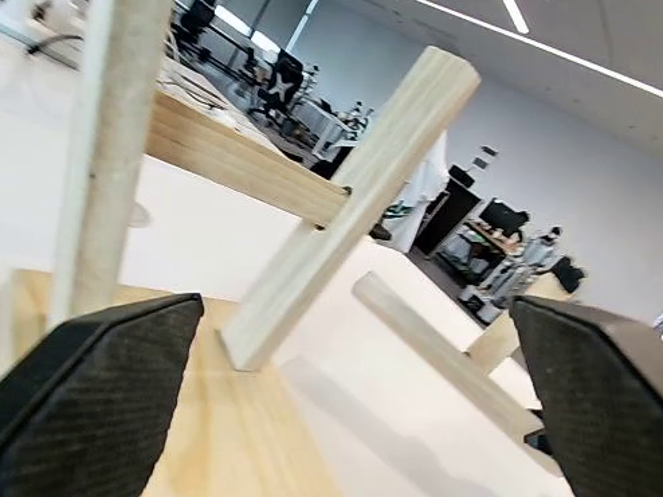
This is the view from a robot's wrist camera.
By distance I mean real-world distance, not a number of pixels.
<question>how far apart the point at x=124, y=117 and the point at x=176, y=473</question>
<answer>13.7 centimetres</answer>
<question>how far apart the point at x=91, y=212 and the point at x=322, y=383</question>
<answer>21.8 centimetres</answer>
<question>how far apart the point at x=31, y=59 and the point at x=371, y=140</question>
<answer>57.4 centimetres</answer>
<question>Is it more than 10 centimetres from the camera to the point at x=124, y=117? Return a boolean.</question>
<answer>true</answer>
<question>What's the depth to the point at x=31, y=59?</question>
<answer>58.0 centimetres</answer>
